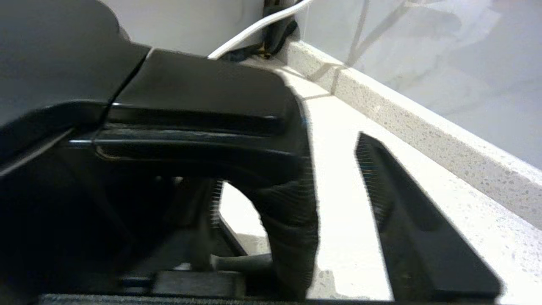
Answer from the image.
Input: In this image, is the surface at (512, 17) over 6 in away from the camera?
A) No
B) Yes
Output: B
Input: I'd like the distance from the camera to the surface at (438, 191).
A) 6.0 in
B) 23.0 in
C) 11.8 in
Output: C
Input: What distance is the surface at (394, 101) from the camera at?
A) 9.3 in
B) 13.9 in
Output: B
Input: Camera-to-surface at (402, 155) range?
A) 51.6 in
B) 6.8 in
C) 26.2 in
D) 13.3 in
Output: D
Input: Does the surface at (246, 234) lie farther from the camera than the surface at (467, 202)?
A) Yes
B) No
Output: B
Input: Distance of the surface at (464, 46) from the lens?
A) 28.2 in
B) 10.8 in
C) 6.7 in
D) 17.5 in
Output: B
Input: distance between the surface at (438, 191) and the surface at (464, 46)?
A) 11.7 in
B) 6.0 in
Output: B
